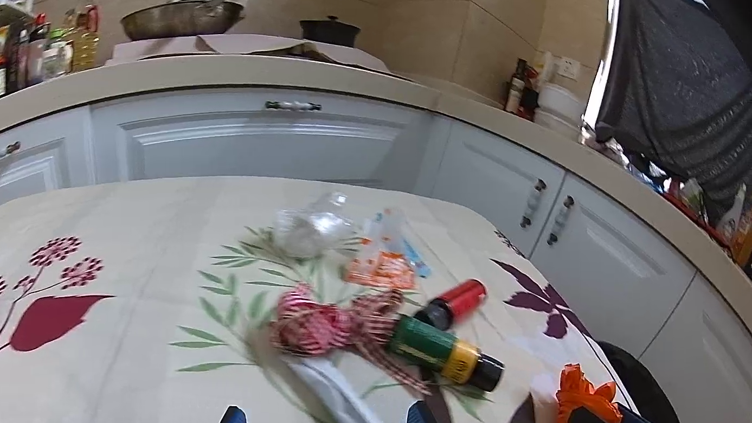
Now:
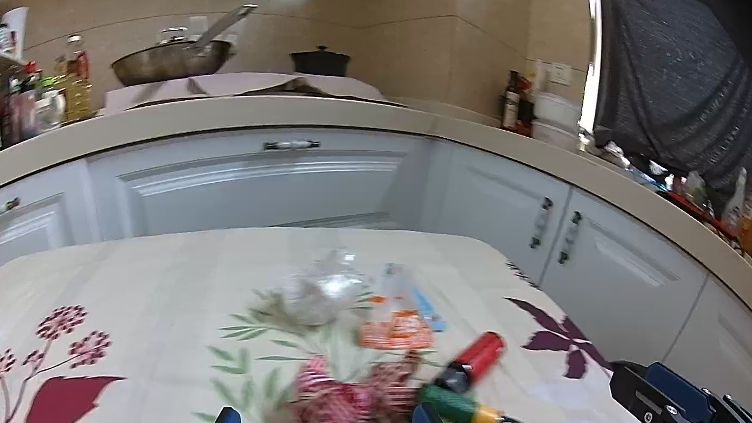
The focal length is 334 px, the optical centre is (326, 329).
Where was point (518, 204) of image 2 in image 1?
[512, 183]
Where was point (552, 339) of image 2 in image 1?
[534, 300]
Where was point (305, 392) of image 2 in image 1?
[287, 311]
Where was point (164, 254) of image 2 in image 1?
[160, 194]
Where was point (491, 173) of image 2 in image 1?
[488, 152]
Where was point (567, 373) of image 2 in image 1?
[547, 332]
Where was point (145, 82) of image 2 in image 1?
[153, 37]
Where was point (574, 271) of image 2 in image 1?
[563, 252]
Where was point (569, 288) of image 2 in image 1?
[556, 268]
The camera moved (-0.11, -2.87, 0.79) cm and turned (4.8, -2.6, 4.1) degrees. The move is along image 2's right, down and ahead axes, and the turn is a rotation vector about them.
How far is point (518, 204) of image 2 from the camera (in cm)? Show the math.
Same point in image 1: (512, 183)
Lens distortion: too large to triangulate
Depth by eye ≈ 61.7 cm
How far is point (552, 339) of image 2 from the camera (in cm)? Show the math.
Same point in image 1: (534, 300)
Lens distortion: too large to triangulate
Depth by eye ≈ 25.9 cm
